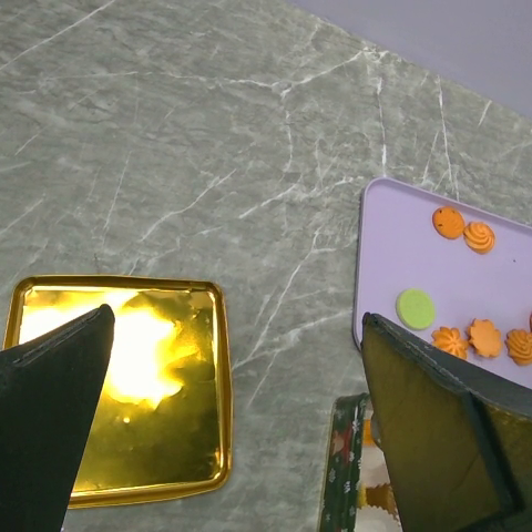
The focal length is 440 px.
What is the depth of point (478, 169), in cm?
58.2
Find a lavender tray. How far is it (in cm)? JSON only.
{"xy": [527, 272], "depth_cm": 54.0}
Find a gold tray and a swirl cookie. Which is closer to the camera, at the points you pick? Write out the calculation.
Gold tray: pixel (160, 438), depth ≈ 35.2 cm
Swirl cookie: pixel (480, 238), depth ≈ 52.0 cm
Depths: 35.2 < 52.0
Closer: gold tray
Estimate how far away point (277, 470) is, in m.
0.37
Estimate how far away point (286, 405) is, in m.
0.40
